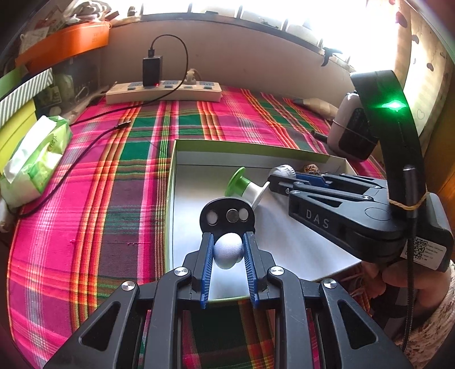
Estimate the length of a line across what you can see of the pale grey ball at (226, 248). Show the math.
Physical size: about 2.3 cm
Endpoints: (224, 234), (231, 267)
Size in the image = sqrt((231 - 224)^2 + (267 - 234)^2) = 34 px
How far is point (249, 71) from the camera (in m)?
0.423
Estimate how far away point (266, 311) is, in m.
0.113
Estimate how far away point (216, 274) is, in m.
0.125
